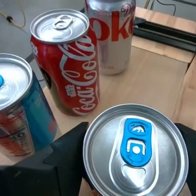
distance, fingertips to the slim blue-tabbed can at pixel column 136, row 149	1.0 inches
